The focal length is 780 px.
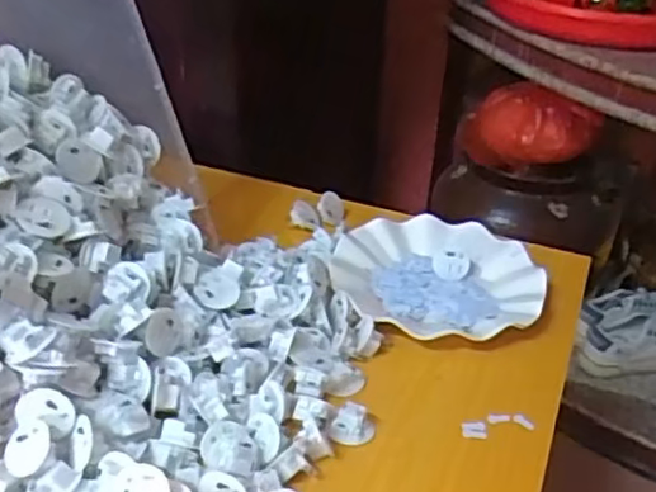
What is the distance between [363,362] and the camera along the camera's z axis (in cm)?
59.4

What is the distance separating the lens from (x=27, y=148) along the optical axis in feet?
1.89

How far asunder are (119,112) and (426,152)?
3.442 ft

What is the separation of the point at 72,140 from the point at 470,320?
33.2cm

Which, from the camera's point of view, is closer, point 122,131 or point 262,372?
point 262,372

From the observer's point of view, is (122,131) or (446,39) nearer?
(122,131)

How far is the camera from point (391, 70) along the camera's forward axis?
1455 mm

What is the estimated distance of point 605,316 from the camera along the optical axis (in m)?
1.30

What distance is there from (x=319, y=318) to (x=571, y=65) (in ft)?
2.05

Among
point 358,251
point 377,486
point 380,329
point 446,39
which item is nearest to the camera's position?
point 377,486

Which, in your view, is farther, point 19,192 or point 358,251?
point 358,251

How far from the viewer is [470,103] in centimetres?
150.5

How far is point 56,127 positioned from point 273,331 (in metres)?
0.21

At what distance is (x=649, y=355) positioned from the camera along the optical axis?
4.158 ft

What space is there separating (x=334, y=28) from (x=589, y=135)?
0.47 meters

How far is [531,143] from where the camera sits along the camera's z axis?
1.24 metres

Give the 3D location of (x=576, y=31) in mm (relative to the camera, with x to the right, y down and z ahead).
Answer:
(325, -278, 1024)

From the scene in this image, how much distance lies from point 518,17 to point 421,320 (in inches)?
24.08

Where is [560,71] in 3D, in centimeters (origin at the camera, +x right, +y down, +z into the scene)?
(31.6, -23.4, 106.2)

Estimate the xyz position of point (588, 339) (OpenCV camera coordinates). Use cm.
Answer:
(43.9, 15.7, 127.4)

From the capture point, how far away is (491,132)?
49.53 inches

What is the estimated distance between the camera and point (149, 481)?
17.39 inches

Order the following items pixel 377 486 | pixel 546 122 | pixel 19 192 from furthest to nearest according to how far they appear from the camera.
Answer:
pixel 546 122 → pixel 19 192 → pixel 377 486
